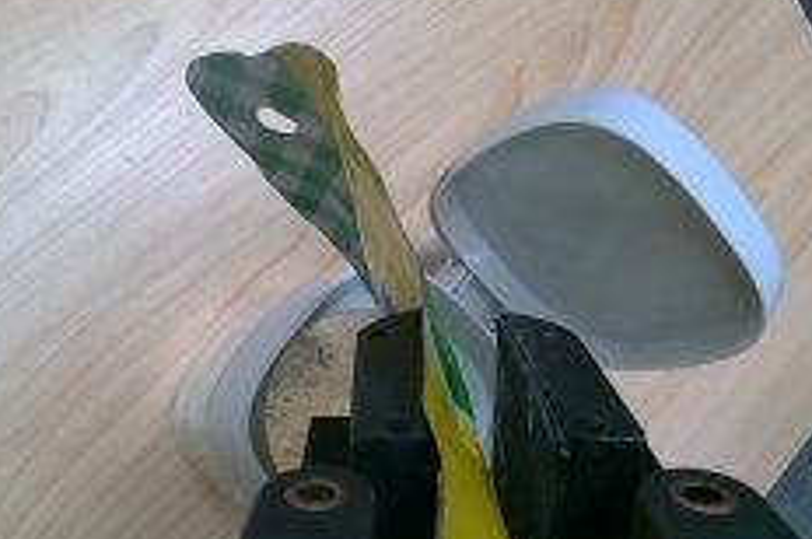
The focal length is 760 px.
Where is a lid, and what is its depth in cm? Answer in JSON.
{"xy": [593, 215], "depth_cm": 17.0}
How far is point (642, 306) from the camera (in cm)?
18.7
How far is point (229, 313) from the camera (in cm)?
28.9
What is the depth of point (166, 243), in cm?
28.1
